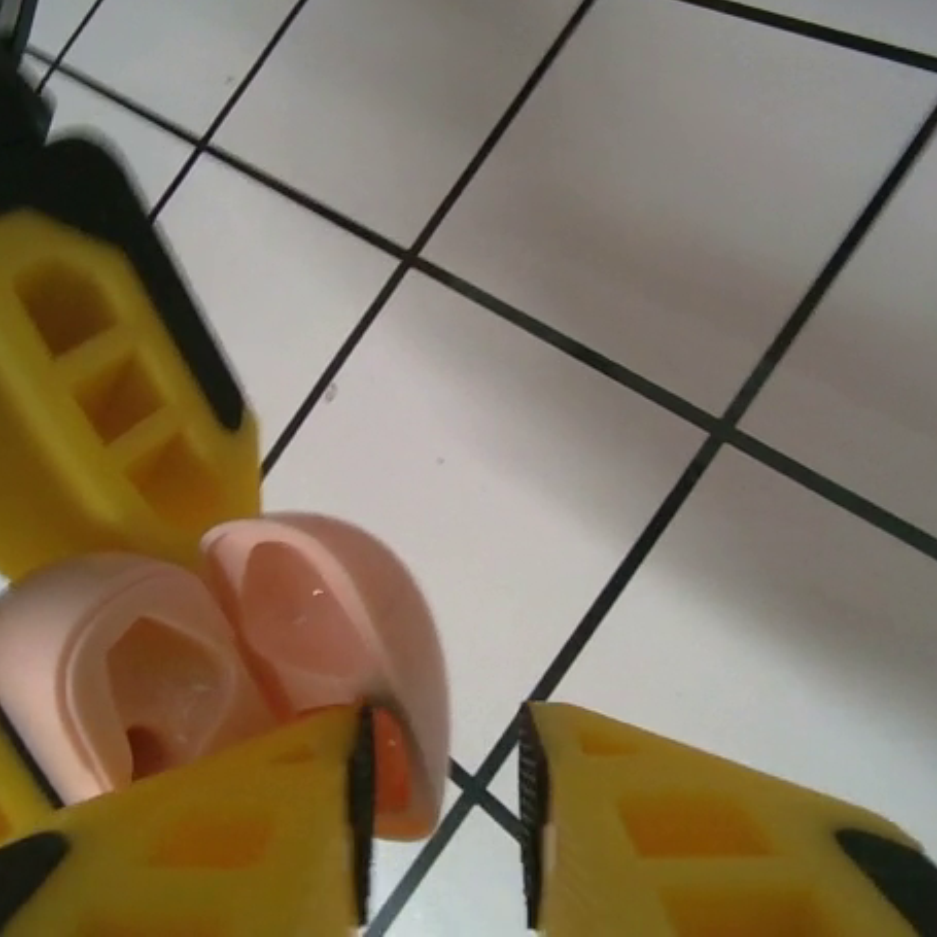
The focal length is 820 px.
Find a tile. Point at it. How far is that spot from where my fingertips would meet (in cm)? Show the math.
Where the fingertips would meet: at (445, 751), depth ≈ 9.3 cm
Tile: at (668, 194), depth ≈ 20.7 cm
Forward = object depth − fingertip depth = 20.7 − 9.3 = 11.4 cm
Right of the fingertips ≈ 5.9 cm
Down from the fingertips ≈ -10.0 cm
Straight-line distance = √(forward² + right² + down²) = √(11.4² + 5.9² + (-10.0)²) = 16.3 cm
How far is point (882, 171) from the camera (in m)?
0.187
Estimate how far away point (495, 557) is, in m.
0.199
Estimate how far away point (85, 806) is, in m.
0.068
